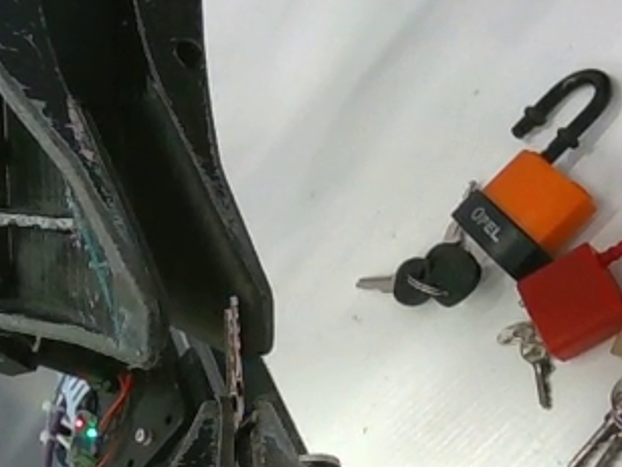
**Question:** Depth comparison between point (194, 146) and point (515, 237): which is farther?
(A) point (194, 146)
(B) point (515, 237)
**Answer:** B

**Question:** How far does the camera sit from point (594, 360)?
(A) 16.6 cm
(B) 9.3 cm
(C) 52.5 cm
(D) 29.5 cm
**Answer:** D

**Question:** what depth is point (473, 59) at
(A) 27.8 cm
(B) 40.9 cm
**Answer:** B

**Question:** Is it point (336, 134) or point (546, 336) that's farther from the camera?
(A) point (546, 336)
(B) point (336, 134)
**Answer:** B

**Question:** How far away does point (471, 227) sit from the point where this was shot?
(A) 130.2 cm
(B) 65.9 cm
(C) 16.9 cm
(D) 33.3 cm
**Answer:** D

**Question:** Distance between point (194, 146) and point (546, 336) please
(A) 51.7 cm
(B) 10.0 cm
(C) 29.9 cm
(D) 17.3 cm
**Answer:** D

